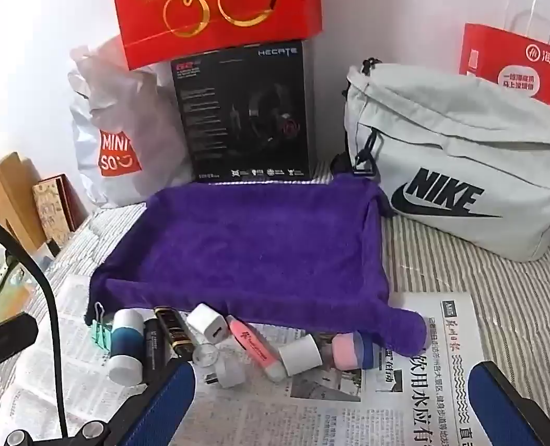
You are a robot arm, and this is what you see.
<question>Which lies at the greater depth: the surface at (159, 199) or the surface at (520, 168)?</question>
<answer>surface at (159, 199)</answer>
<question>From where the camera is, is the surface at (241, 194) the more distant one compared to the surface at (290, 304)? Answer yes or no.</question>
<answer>yes</answer>
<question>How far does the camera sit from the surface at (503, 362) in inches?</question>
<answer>8.7</answer>
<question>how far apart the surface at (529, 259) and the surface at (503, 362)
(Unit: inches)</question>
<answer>6.6</answer>
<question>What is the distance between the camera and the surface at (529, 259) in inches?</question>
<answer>12.2</answer>
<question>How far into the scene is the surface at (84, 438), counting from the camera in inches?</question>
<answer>2.3</answer>
